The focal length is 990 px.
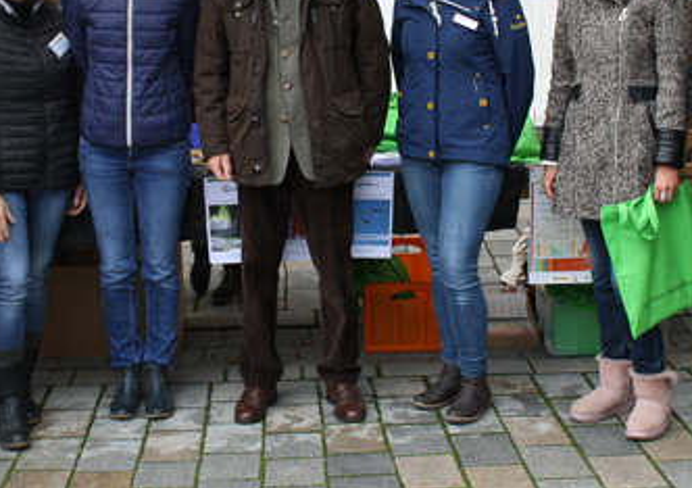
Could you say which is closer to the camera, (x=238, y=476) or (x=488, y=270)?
(x=238, y=476)

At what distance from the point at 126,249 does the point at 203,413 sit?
2.28 feet

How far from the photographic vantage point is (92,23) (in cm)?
345

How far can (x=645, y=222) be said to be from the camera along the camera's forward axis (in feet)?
10.9

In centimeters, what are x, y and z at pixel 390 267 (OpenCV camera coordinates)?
(20, 10, 444)

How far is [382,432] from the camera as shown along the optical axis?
365 centimetres

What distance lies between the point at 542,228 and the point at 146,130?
165 centimetres

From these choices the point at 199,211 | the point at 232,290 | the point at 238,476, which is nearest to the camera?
the point at 238,476

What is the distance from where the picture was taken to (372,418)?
377cm

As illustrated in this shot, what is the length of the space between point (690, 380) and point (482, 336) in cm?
96

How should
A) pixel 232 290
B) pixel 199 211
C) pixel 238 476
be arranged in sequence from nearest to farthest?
pixel 238 476 → pixel 199 211 → pixel 232 290

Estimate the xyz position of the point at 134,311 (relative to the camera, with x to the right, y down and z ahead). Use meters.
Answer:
(-0.79, 0.25, 3.75)

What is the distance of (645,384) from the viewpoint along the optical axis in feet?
11.8

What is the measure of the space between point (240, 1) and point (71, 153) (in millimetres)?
837

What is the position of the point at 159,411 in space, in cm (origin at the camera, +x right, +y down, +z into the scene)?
(-70, 63, 379)

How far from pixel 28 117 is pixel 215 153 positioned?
0.67 meters

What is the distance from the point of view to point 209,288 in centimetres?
551

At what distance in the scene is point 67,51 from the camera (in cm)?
352

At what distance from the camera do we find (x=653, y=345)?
11.7ft

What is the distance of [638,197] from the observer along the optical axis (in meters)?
3.35

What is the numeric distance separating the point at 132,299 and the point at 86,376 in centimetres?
69

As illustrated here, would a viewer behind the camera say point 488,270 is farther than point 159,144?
Yes
